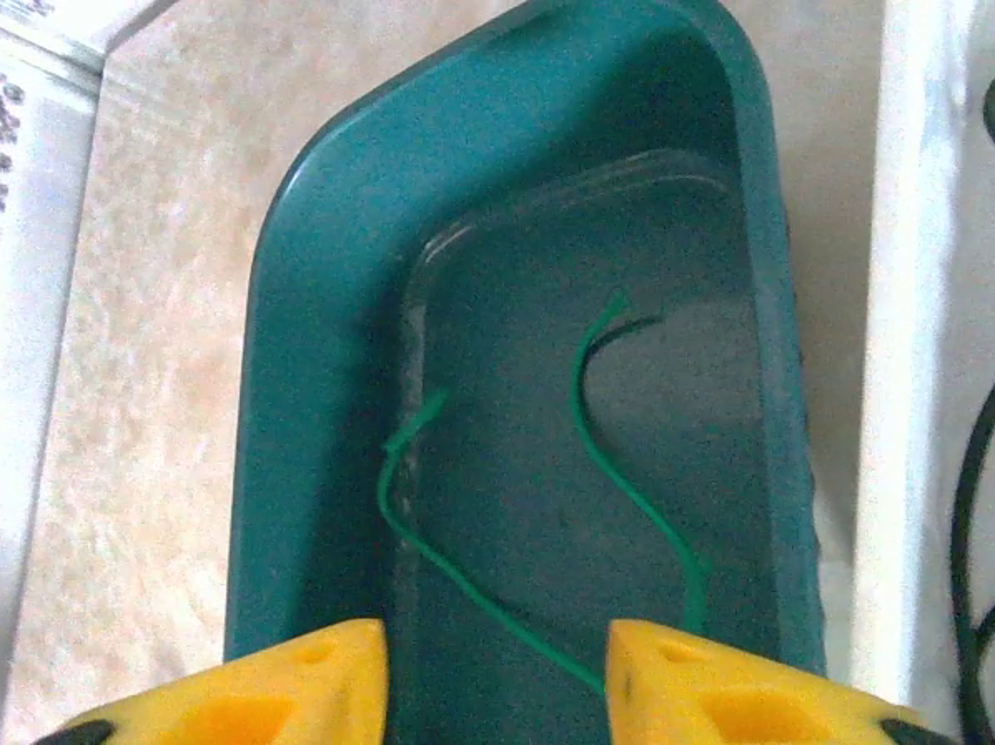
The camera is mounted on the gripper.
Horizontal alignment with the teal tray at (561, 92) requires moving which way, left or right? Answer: right
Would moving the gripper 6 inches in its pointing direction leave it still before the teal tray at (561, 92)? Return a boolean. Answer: false
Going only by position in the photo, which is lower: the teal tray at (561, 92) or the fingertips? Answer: the fingertips
